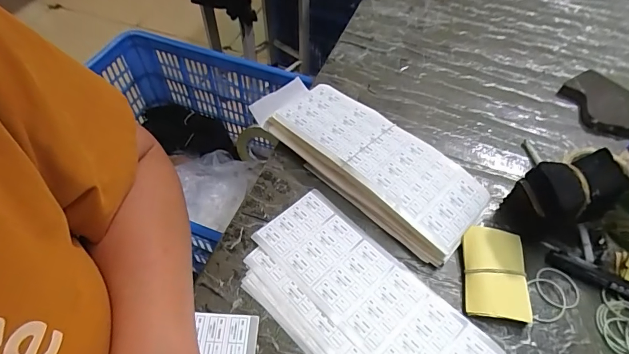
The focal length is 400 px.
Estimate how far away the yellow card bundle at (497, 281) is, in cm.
40.4
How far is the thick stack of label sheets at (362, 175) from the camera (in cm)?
47.6
